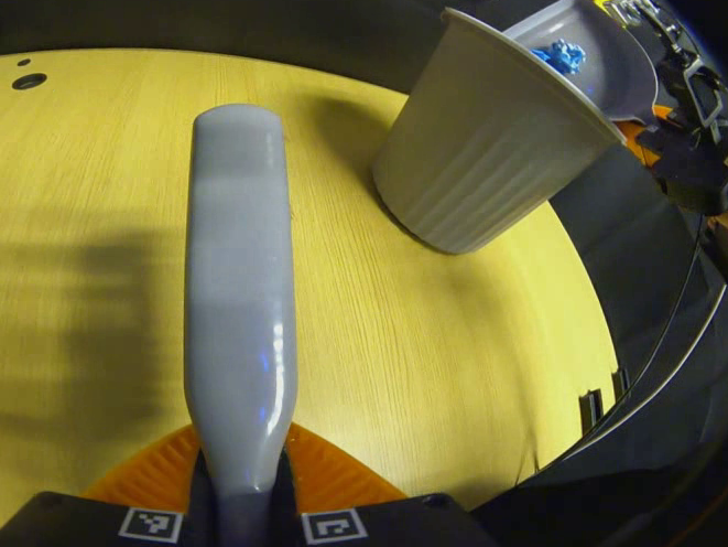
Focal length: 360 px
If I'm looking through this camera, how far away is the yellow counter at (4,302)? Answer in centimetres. 14.8 cm
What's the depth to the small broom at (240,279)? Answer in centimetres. 10.1 cm
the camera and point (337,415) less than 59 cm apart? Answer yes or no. yes
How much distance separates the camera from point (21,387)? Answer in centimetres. 13.3 cm
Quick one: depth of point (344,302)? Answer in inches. 11.7 in
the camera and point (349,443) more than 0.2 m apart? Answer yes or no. yes
